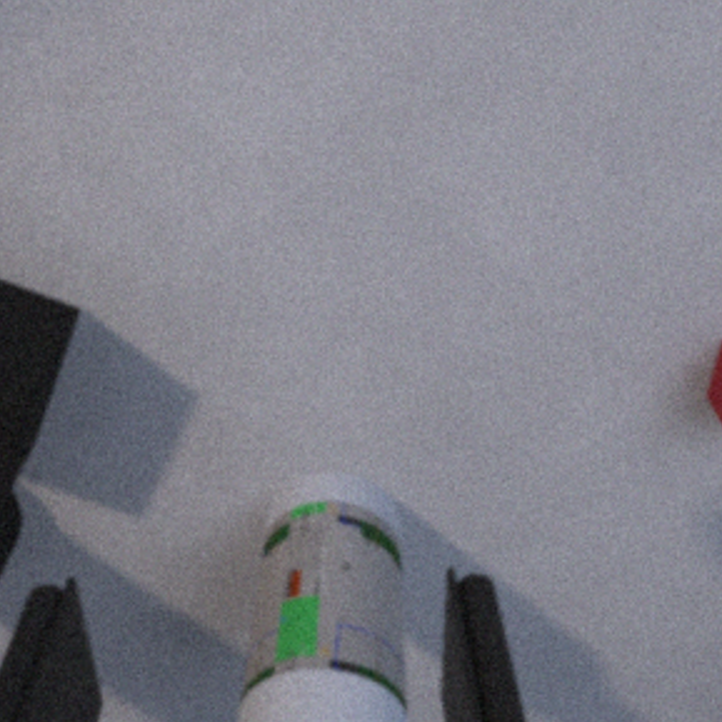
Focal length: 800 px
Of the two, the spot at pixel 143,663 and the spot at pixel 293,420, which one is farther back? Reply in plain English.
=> For the spot at pixel 143,663 versus the spot at pixel 293,420, the deeper object is the spot at pixel 143,663.
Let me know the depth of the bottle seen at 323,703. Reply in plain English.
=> Measured from the camera, the bottle seen at 323,703 is 10.1 inches away.
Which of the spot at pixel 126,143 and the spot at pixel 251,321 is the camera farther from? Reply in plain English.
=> Of the pair the spot at pixel 126,143 and the spot at pixel 251,321, the one farther out is the spot at pixel 251,321.
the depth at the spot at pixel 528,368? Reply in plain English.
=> The distance between the camera and the spot at pixel 528,368 comes out to 11.6 inches.
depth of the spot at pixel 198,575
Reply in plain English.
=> The spot at pixel 198,575 has a depth from the camera of 14.5 inches.
